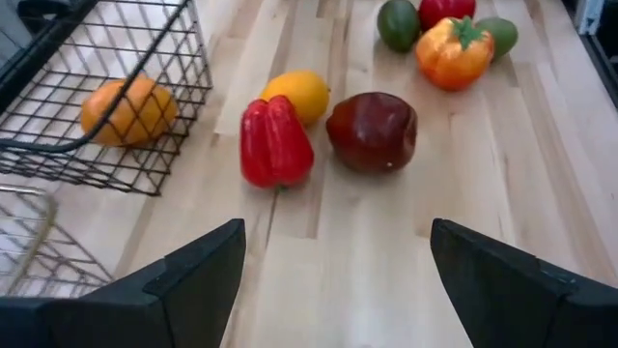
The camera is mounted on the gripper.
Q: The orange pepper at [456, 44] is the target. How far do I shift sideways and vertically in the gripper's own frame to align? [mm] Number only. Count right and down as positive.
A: 144, -75
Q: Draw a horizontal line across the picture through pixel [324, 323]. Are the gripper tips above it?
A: yes
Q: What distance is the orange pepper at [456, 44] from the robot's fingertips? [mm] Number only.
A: 311
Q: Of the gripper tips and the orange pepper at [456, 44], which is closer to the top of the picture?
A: the orange pepper at [456, 44]
